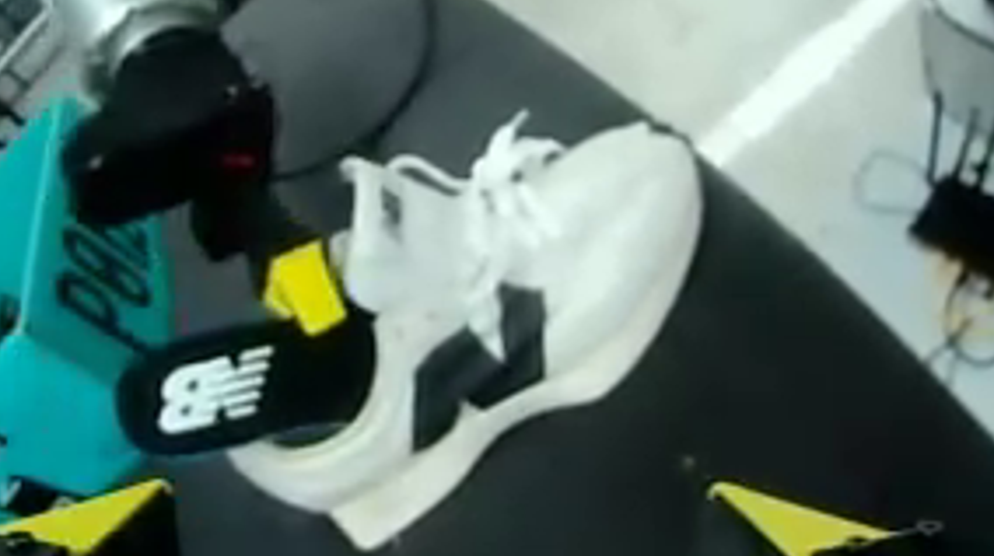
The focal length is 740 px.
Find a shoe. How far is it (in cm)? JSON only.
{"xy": [516, 284], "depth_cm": 35.3}
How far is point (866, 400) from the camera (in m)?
0.291
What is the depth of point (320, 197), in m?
0.613
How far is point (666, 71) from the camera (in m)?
1.581
